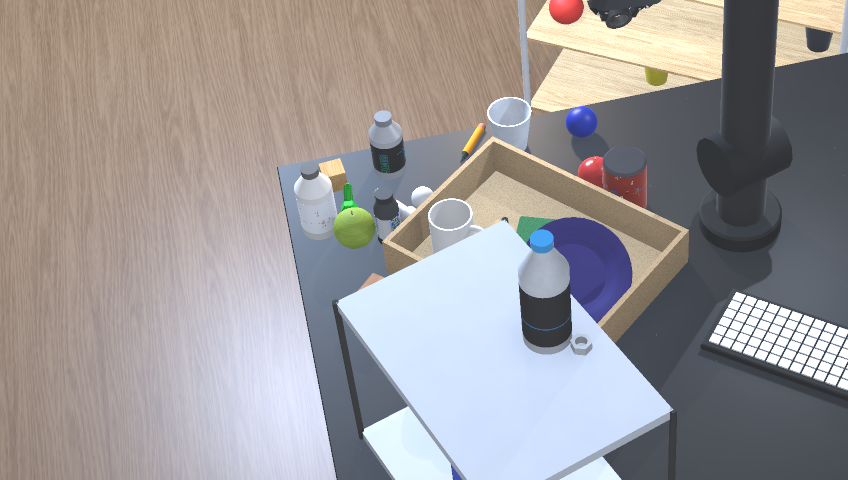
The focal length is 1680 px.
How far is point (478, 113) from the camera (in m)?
4.147
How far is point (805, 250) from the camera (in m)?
2.758
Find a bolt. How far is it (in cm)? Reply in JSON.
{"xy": [348, 197], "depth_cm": 291.2}
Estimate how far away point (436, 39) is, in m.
4.354
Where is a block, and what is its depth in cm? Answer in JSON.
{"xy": [334, 173], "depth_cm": 292.7}
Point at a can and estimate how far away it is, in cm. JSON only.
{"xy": [626, 174], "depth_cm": 276.2}
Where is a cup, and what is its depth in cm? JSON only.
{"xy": [510, 121], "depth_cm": 298.8}
